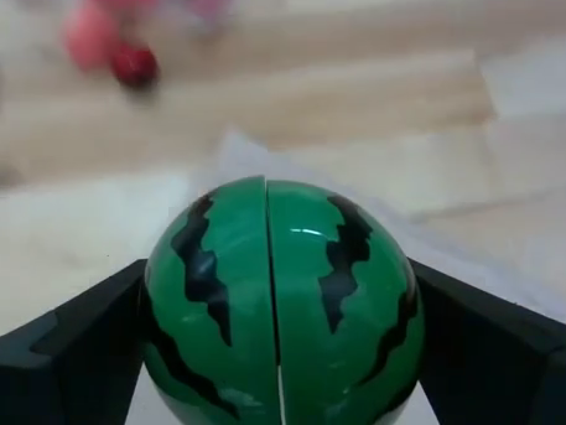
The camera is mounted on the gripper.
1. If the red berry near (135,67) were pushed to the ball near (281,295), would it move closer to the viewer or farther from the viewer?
closer
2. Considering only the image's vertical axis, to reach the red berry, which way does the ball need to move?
up
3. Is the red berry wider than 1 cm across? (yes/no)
yes
